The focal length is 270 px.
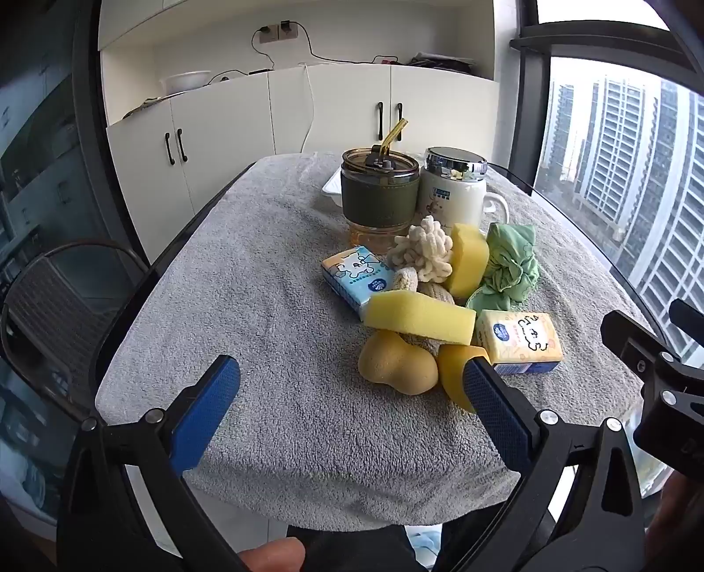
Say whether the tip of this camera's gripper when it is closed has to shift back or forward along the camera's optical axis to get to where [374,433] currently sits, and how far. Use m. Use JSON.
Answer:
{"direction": "forward", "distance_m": 0.034}

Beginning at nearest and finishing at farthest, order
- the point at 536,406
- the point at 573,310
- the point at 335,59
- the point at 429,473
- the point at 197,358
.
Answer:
the point at 429,473 → the point at 536,406 → the point at 197,358 → the point at 573,310 → the point at 335,59

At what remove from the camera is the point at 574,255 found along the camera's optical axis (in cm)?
32.1

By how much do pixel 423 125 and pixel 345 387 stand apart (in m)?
0.856

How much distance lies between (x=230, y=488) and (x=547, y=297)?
36.4 centimetres

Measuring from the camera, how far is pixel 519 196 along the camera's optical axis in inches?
19.61

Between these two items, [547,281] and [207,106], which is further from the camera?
[207,106]

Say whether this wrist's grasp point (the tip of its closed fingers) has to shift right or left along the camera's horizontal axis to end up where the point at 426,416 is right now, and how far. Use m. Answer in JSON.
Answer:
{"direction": "right", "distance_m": 0.055}

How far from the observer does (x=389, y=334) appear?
18.4cm

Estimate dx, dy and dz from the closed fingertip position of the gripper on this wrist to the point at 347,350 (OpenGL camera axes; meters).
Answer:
(-0.002, -0.023, -0.090)

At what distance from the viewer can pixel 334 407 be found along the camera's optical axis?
181 mm

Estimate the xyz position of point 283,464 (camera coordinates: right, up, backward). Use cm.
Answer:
(-4.4, -12.3, -14.8)

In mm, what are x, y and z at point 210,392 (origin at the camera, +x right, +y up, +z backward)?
(-50, -40, -83)

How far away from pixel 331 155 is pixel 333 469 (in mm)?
740

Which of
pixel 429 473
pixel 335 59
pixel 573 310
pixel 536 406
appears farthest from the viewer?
pixel 335 59

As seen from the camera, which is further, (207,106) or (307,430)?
(207,106)

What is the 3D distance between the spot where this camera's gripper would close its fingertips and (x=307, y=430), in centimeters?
8.4

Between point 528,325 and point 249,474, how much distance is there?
0.819 feet

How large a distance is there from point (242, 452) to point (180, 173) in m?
1.035

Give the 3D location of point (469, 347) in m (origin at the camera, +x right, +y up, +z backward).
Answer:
(0.085, -0.047, -0.175)

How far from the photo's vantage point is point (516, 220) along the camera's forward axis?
15.89 inches

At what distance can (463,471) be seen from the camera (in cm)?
13.9

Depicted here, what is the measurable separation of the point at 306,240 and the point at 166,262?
21.8cm

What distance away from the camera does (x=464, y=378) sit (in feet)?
0.359

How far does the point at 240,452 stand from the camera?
15.1 cm

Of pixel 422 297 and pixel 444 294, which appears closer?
pixel 422 297

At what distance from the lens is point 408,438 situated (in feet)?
0.526
